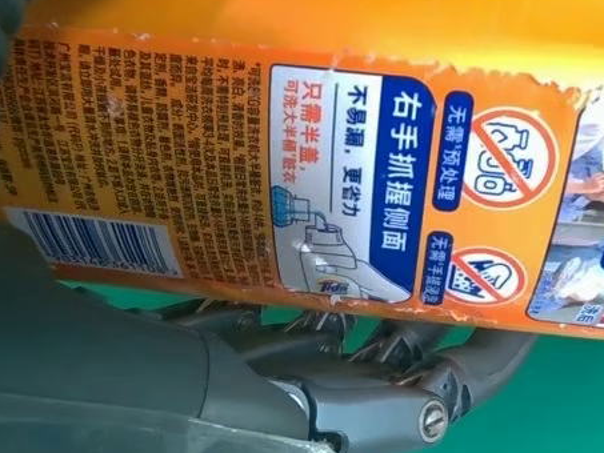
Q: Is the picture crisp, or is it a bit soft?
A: A bit soft and blurry
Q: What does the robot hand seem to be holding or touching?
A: It seems to be holding or touching an orange package with Chinese writing and a barcode.
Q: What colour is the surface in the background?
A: Green
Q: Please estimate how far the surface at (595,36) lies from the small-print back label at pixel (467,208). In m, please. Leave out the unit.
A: 0.035
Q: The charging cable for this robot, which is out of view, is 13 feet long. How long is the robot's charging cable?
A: 13 feet
